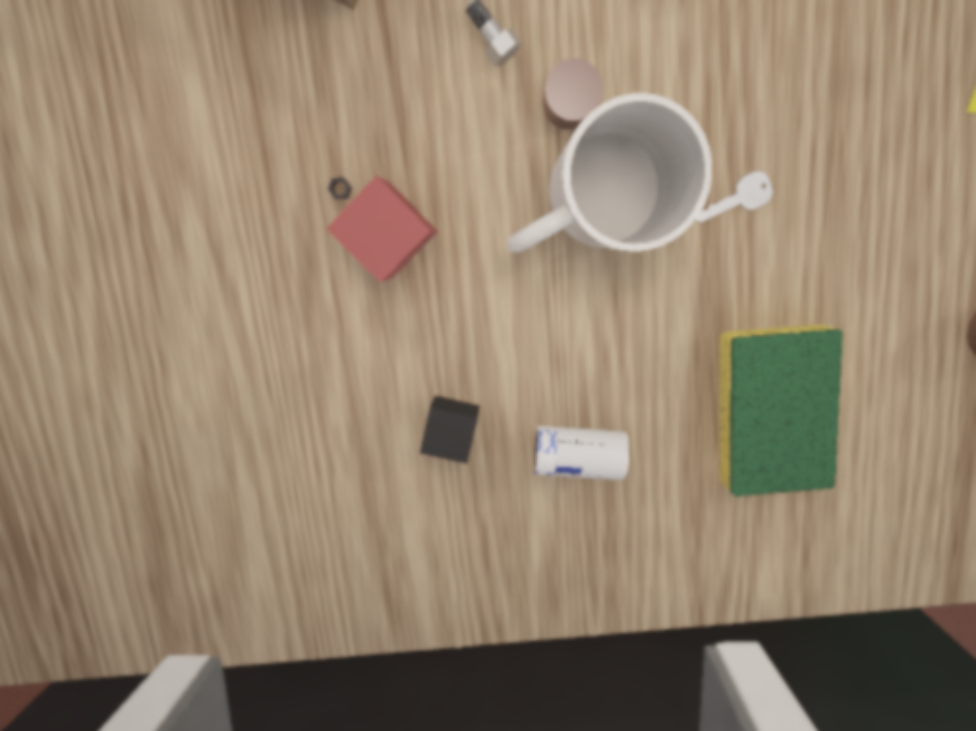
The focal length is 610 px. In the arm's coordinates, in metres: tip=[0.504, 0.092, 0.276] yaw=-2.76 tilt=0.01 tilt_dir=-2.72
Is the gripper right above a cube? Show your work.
Cube: pixel (449, 430)
Going straight down, the gripper lands at: (497, 351)
Gap right in the picture ≈ -0.032 m
Gap up in the picture ≈ -0.045 m
Picture right, in the arm's axes = (cos(yaw), sin(yaw)) = (cos(-2.76), sin(-2.76)) = (-0.928, -0.372)
Picture up, in the arm's axes = (-sin(yaw), cos(yaw)) = (0.372, -0.928)
Move = gap right × picture right + gap up × picture up = -0.032 × (-0.928, -0.372) + (-0.045) × (0.372, -0.928) = (0.013, 0.054) m
Goal = tip + move = (0.504, 0.092) + (0.013, 0.054) = (0.517, 0.146) m
Length of the move = √(0.013² + 0.054²) = 0.056 m
Lined up (within 0.02 m)? 0.056 ≥ 0.02, so no
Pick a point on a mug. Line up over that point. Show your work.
Mug: pixel (627, 176)
Going straight down, the gripper lands at: (497, 351)
Gap right in the picture ≈ 0.086 m
Gap up in the picture ≈ 0.113 m
Picture right, in the arm's axes = (cos(yaw), sin(yaw)) = (cos(-2.76), sin(-2.76)) = (-0.928, -0.372)
Picture up, in the arm's axes = (-sin(yaw), cos(yaw)) = (0.372, -0.928)
Move = gap right × picture right + gap up × picture up = 0.086 × (-0.928, -0.372) + 0.113 × (0.372, -0.928) = (-0.038, -0.137) m
Goal = tip + move = (0.504, 0.092) + (-0.038, -0.137) = (0.466, -0.045) m
Length of the move = √((-0.038)² + (-0.137)²) = 0.142 m
Lined up before the move (within 0.02 m)? 0.142 ≥ 0.02, so no
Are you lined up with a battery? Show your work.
Battery: pixel (580, 453)
Going straight down, the gripper lands at: (497, 351)
Gap right in the picture ≈ 0.054 m
Gap up in the picture ≈ -0.064 m
Picture right, in the arm's axes = (cos(yaw), sin(yaw)) = (cos(-2.76), sin(-2.76)) = (-0.928, -0.372)
Picture up, in the arm's axes = (-sin(yaw), cos(yaw)) = (0.372, -0.928)
Move = gap right × picture right + gap up × picture up = 0.054 × (-0.928, -0.372) + (-0.064) × (0.372, -0.928) = (-0.074, 0.039) m
Goal = tip + move = (0.504, 0.092) + (-0.074, 0.039) = (0.430, 0.131) m
Length of the move = √((-0.074)² + 0.039²) = 0.084 m
Lined up (within 0.02 m)? 0.084 ≥ 0.02, so no
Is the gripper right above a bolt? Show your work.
Bolt: pixel (493, 33)
Going straight down, the gripper lands at: (497, 351)
Gap right in the picture ≈ 0.003 m
Gap up in the picture ≈ 0.194 m
Picture right, in the arm's axes = (cos(yaw), sin(yaw)) = (cos(-2.76), sin(-2.76)) = (-0.928, -0.372)
Picture up, in the arm's axes = (-sin(yaw), cos(yaw)) = (0.372, -0.928)
Move = gap right × picture right + gap up × picture up = 0.003 × (-0.928, -0.372) + 0.194 × (0.372, -0.928) = (0.069, -0.181) m
Goal = tip + move = (0.504, 0.092) + (0.069, -0.181) = (0.573, -0.089) m
Length of the move = √(0.069² + (-0.181)²) = 0.194 m
Lined up (within 0.02 m)? 0.194 ≥ 0.02, so no
